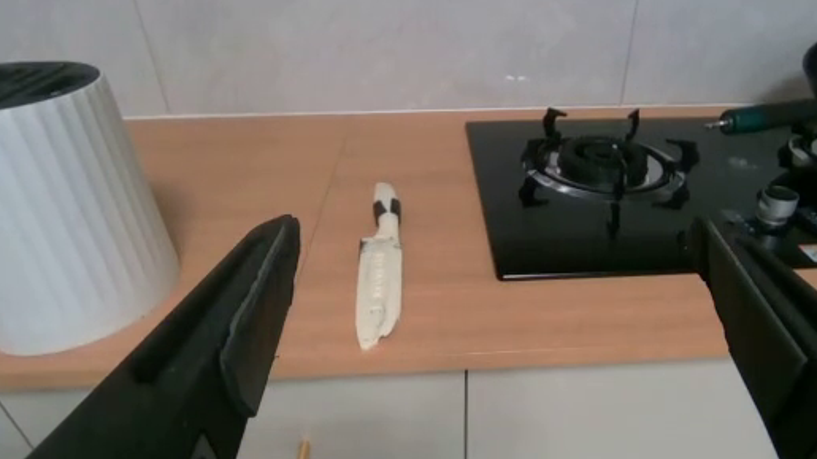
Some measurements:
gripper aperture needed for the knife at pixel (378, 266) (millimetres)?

~39 mm

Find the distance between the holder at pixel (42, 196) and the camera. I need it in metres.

~0.365 m

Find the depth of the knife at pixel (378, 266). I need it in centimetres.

~46.7 cm

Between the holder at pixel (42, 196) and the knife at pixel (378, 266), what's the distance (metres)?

~0.253 m

